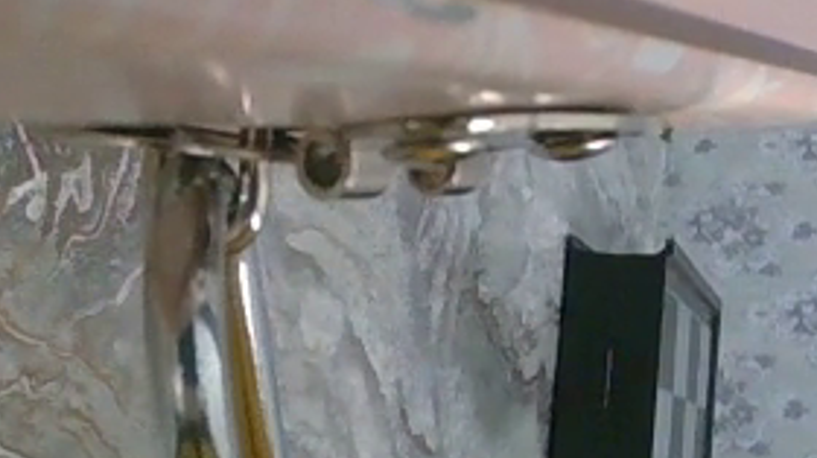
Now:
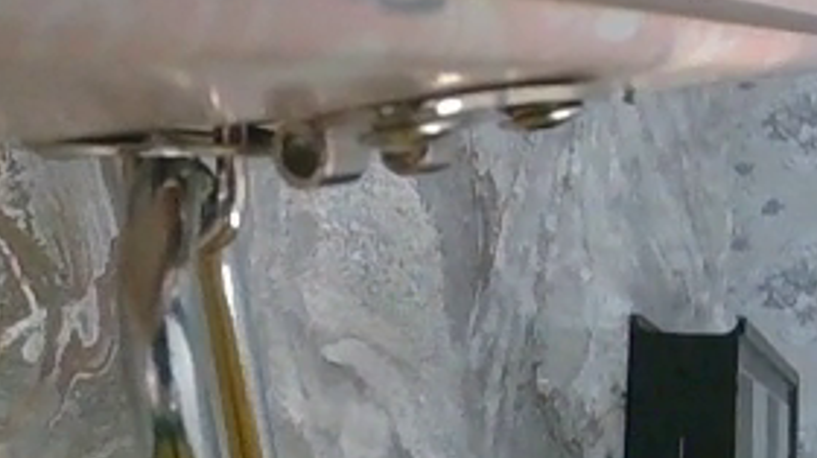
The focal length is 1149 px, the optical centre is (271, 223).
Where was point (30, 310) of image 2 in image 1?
[33, 173]
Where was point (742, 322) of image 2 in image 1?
[671, 244]
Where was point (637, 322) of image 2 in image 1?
[573, 242]
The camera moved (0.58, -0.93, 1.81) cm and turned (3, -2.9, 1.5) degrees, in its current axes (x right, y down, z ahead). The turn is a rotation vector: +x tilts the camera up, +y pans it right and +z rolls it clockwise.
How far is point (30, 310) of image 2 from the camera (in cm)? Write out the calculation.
Match in image 1: (33, 173)
Lens distortion: small
Without the rotation = (33, 173) rotated by (-3, 2.9, -1.5) degrees = (93, 239)
Shift in y = 239 − 310 = -71 px
Pixels from centre = 239 − 223 = 16 px
Depth = (focal length × move down − pixels from centre × move ahead) ÷ shift = (1149 × (-0.93) − 16 × 1.81) ÷ (-71) = (-1068.57 − 28.96) ÷ (-71) = -1097.53 ÷ (-71) = 15.5 cm
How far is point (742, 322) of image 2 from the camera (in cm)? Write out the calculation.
Match in image 1: (671, 244)
Lens distortion: small
Without the rotation = (671, 244) rotated by (-3, 2.9, -1.5) degrees = (740, 294)
Shift in y = 294 − 322 = -28 px
Pixels from centre = 294 − 223 = 71 px
Depth = (focal length × move down − pixels from centre × move ahead) ÷ shift = (1149 × (-0.93) − 71 × 1.81) ÷ (-28) = (-1068.57 − 128.51) ÷ (-28) = -1197.08 ÷ (-28) = 42.8 cm
